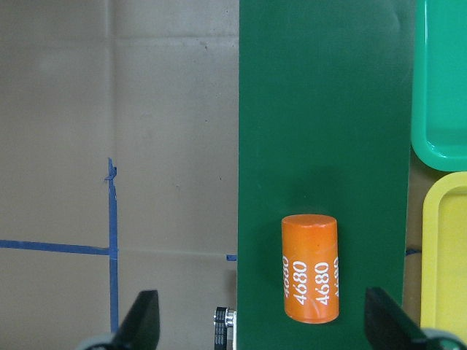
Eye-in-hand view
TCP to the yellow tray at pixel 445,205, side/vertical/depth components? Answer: Right: 20.8 centimetres, up: 0.8 centimetres, forward: 19.3 centimetres.
